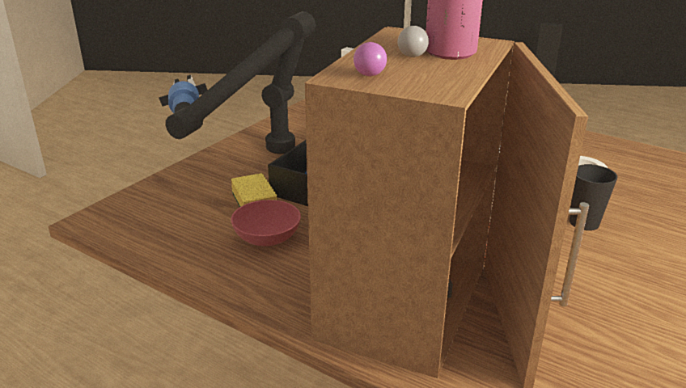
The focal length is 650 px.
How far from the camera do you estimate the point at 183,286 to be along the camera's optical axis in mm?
1139

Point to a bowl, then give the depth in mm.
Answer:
(265,221), 1311 mm

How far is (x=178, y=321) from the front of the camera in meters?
2.31

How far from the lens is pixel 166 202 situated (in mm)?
1397

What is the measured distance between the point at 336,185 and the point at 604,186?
2.082ft

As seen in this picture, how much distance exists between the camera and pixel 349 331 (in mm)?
978

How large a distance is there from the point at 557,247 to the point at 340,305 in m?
0.33

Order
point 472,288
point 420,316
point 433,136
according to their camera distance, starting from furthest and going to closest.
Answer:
1. point 472,288
2. point 420,316
3. point 433,136

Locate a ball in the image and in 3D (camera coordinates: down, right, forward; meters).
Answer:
[370,59], at (-0.169, 0.034, 0.809)

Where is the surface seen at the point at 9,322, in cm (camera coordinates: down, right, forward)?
(45.7, -119.0, 230.3)

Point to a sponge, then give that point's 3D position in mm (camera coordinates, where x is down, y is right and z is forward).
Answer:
(251,189), at (-9, -193, 1371)

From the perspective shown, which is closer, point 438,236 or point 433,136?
point 433,136

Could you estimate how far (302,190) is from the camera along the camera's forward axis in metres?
1.37

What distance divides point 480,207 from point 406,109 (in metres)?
0.41

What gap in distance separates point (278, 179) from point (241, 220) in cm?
15.0

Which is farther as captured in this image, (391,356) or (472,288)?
(472,288)

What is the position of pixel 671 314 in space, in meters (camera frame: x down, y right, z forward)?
(0.201, 0.548, 1.078)

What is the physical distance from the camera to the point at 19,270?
257.4 cm

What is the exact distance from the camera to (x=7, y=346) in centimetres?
219.4

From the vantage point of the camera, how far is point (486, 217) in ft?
3.70
